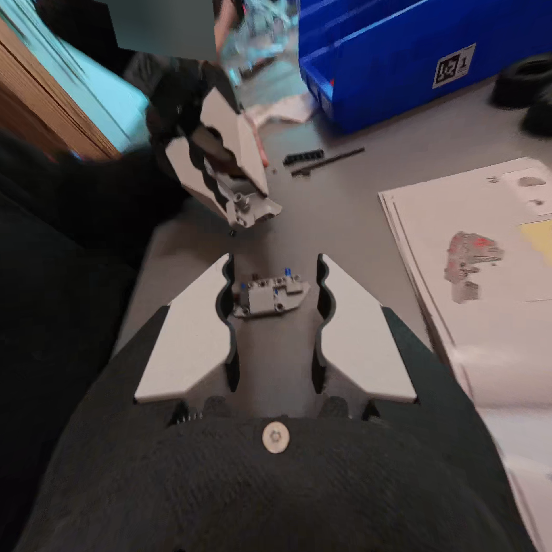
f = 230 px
Question: Verify: the spot at (x=302, y=135) has smaller depth from the camera than the spot at (x=477, y=365). Write 1 for yes and 0 for no.
Answer: 0

Question: For this image, determine the depth of the spot at (x=499, y=117). Answer in cm.
Answer: 24.8cm

Question: is the spot at (x=34, y=222) further away than 10cm from cam
Write 1 for yes and 0 for no.
Answer: 1

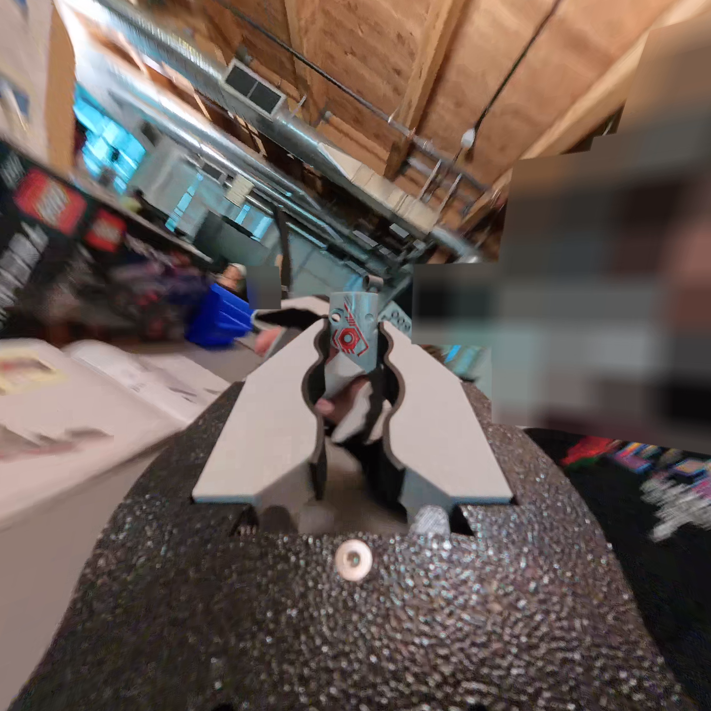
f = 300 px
Question: Verify: the spot at (x=604, y=39) has smaller depth from the camera than the spot at (x=471, y=200). Write 1 for yes and 0 for no.
Answer: 1

Question: For this image, determine the depth of the spot at (x=479, y=639). Answer in cm.
Answer: 4.2cm

Question: is the spot at (x=519, y=90) further away than 100cm from cam
Write 1 for yes and 0 for no.
Answer: 1

